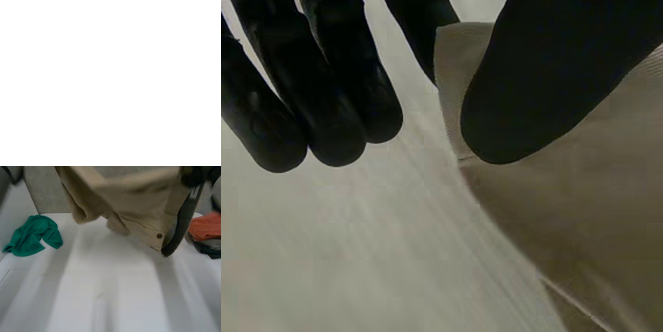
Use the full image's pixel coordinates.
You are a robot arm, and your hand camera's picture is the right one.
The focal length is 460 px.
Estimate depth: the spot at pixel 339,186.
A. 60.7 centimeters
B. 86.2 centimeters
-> A
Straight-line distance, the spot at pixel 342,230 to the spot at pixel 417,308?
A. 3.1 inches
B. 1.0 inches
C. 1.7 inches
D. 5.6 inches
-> D
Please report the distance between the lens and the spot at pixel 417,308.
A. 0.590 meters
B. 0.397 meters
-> A
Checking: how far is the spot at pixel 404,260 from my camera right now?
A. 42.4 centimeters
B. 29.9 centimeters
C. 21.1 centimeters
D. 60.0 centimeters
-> D
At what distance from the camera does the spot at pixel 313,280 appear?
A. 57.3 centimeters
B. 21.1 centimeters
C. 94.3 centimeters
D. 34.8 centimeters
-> A
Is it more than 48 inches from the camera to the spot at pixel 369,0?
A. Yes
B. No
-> B
